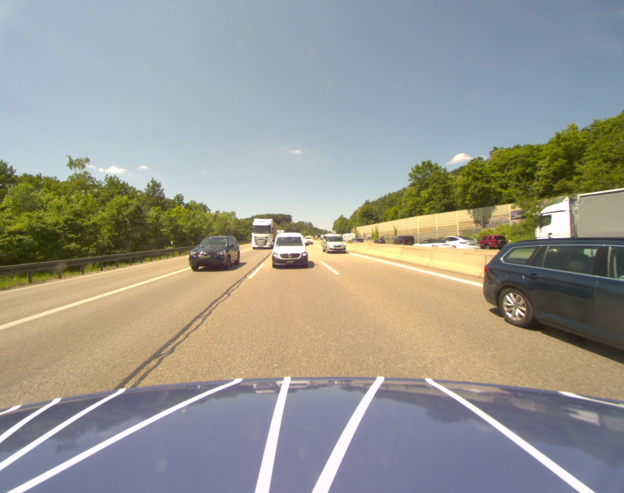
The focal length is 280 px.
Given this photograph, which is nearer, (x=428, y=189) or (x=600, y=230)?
(x=600, y=230)

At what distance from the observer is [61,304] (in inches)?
269

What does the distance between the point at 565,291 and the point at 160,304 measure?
784cm

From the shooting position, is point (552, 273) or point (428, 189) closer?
point (552, 273)

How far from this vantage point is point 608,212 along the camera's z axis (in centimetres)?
1746

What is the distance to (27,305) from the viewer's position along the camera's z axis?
6.83 meters

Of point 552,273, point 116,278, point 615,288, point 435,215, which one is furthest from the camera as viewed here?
point 435,215

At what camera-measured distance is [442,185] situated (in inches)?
2228

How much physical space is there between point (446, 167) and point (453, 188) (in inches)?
174

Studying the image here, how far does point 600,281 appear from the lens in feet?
11.9

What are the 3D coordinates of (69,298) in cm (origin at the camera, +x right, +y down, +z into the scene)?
(-713, 154, 752)

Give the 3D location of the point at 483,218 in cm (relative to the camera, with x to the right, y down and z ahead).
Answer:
(2900, -483, 4995)

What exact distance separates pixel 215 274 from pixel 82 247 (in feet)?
44.7

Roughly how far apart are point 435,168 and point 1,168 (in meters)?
76.3

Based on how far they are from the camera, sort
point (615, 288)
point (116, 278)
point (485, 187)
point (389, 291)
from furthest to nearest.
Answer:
point (485, 187)
point (116, 278)
point (389, 291)
point (615, 288)

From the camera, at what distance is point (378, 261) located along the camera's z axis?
18.1 m

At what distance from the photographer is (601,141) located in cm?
3593

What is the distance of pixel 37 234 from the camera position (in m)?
14.9

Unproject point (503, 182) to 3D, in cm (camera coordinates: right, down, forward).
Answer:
(3274, -1112, 5054)

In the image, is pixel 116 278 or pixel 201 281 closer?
pixel 201 281

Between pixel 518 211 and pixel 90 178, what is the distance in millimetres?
58833

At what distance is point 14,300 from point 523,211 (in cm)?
5016

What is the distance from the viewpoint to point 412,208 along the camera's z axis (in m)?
69.8
